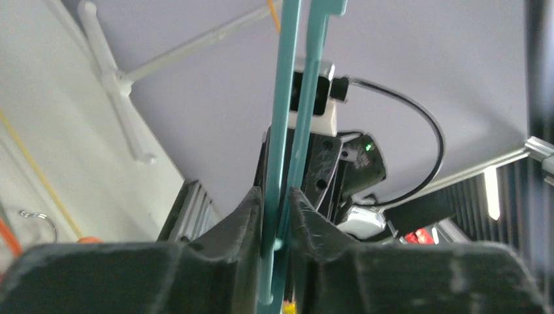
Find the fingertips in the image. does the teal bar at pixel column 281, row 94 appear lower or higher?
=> higher
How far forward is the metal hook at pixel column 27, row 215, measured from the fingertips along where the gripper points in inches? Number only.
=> 3.1
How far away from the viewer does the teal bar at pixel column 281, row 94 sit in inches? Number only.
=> 4.4
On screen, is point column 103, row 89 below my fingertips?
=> no
